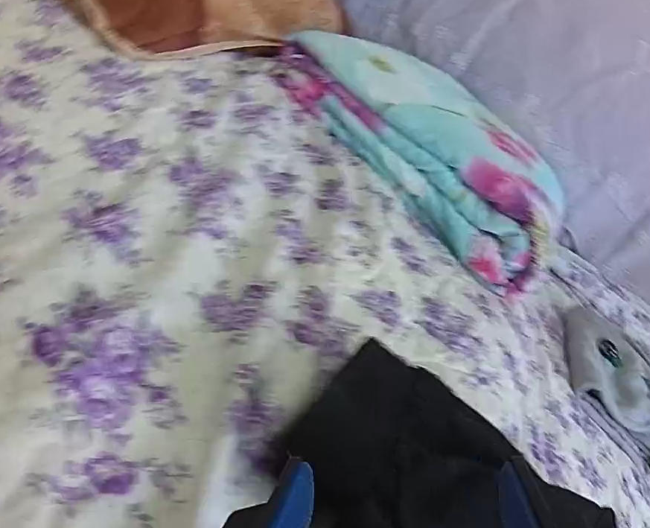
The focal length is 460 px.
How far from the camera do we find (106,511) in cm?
13.3

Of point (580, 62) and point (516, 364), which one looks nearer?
point (516, 364)

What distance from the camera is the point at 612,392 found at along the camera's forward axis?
0.533 meters

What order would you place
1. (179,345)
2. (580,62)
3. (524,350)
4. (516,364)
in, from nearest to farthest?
(179,345) → (516,364) → (524,350) → (580,62)

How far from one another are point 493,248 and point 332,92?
0.280 metres

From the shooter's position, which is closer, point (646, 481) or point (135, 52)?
point (135, 52)

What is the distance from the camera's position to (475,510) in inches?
7.08

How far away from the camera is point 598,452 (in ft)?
1.486

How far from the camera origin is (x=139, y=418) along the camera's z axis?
17.1 cm

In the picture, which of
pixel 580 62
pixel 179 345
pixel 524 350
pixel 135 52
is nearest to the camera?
pixel 179 345

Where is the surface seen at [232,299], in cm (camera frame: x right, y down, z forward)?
(-5.3, 1.9, 26.0)

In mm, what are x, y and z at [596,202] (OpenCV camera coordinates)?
(531, -147, 802)

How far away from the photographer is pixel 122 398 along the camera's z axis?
0.172 meters

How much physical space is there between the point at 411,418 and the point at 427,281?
0.737ft

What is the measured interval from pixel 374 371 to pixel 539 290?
0.559m

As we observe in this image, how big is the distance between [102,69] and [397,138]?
1.133 ft

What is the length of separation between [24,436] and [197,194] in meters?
0.204

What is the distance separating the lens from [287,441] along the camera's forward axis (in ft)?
0.669

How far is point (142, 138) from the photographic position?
1.017ft

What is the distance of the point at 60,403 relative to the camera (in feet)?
0.488

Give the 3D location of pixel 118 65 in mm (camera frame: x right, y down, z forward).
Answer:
(-194, -189, 364)

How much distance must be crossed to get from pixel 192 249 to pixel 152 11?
12.67 inches
